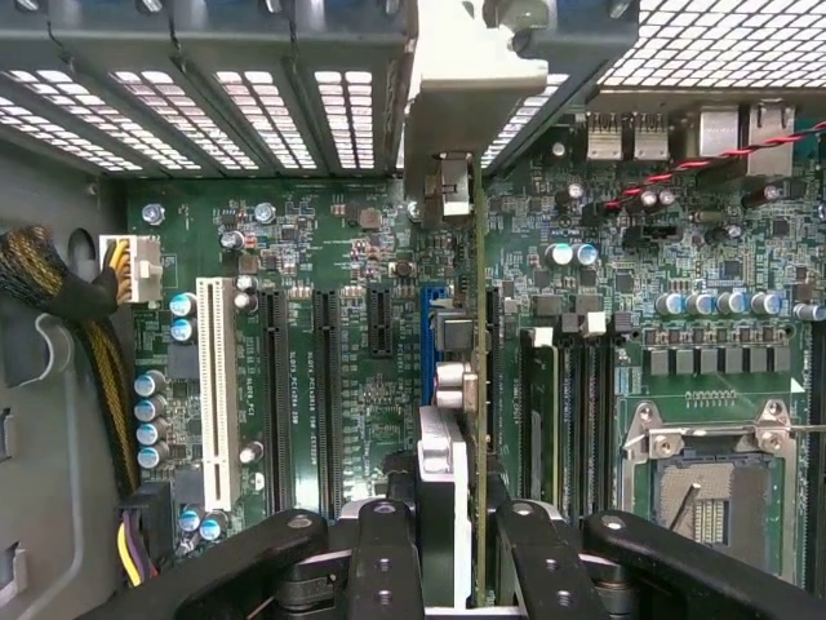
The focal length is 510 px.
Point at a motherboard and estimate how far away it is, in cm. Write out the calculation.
Position in the image: (649, 364)
Edge pixels: (138, 374), (810, 364)
Apparent span = sqrt((810 - 138)**2 + (374 - 364)**2) = 672 px
Physical span ~ 27.4 cm
Distance from the camera = focal length * physical span / apparent span = 510 * 27.4 / 672 = 20.8 cm
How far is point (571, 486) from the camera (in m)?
0.205
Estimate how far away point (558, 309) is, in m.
0.198
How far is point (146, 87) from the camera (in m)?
0.107
